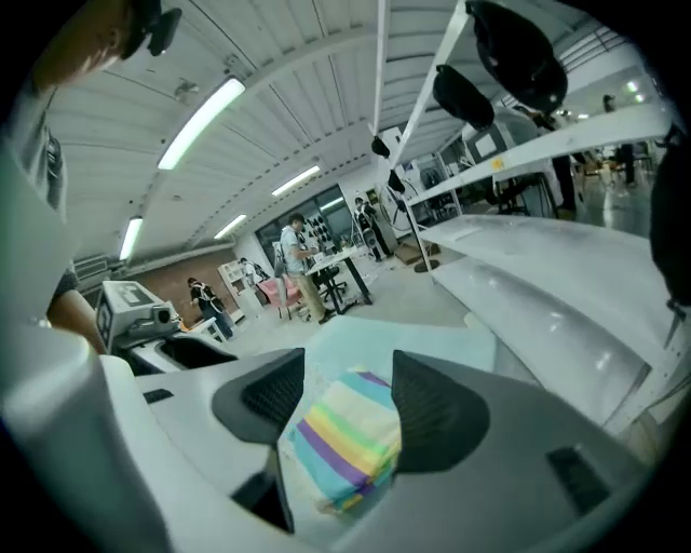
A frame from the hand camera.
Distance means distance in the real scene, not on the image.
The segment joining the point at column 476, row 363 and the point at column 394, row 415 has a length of 0.19 m.
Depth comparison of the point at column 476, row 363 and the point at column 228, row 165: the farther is the point at column 228, row 165.
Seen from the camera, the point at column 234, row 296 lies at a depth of 4.79 m.
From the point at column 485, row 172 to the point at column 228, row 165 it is 3.31 m.
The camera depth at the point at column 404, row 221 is 4.34 m.
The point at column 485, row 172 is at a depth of 0.44 m.
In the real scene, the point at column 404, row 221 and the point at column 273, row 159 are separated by 3.56 m, point to point.
